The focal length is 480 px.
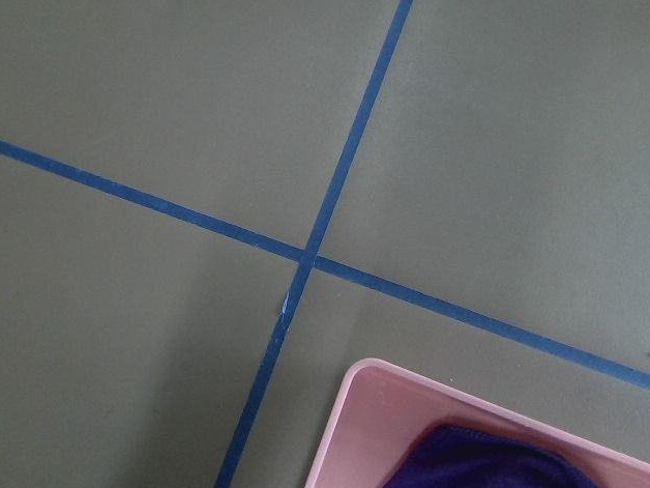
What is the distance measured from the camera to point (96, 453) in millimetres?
331

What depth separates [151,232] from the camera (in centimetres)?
36.0

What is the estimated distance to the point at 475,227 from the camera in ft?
1.190

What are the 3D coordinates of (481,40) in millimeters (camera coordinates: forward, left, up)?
(392, -129, 167)

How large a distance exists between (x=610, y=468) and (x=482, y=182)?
0.710 ft

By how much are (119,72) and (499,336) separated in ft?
1.177

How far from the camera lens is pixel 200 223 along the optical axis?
0.362 meters

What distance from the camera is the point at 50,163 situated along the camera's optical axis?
37.0 cm

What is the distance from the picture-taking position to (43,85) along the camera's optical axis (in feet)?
1.253

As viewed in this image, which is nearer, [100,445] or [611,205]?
[100,445]

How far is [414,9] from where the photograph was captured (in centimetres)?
39.7

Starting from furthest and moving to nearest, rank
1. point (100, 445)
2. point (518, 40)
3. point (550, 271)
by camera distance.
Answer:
point (518, 40)
point (550, 271)
point (100, 445)

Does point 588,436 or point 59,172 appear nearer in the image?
point 588,436

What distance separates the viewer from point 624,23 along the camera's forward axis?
39.6 cm

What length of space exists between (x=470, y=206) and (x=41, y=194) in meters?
0.328

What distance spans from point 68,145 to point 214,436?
24.7 centimetres

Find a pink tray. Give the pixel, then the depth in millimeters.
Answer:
[387, 419], 333 millimeters

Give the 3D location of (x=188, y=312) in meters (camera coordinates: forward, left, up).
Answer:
(0.350, 0.099, -0.050)
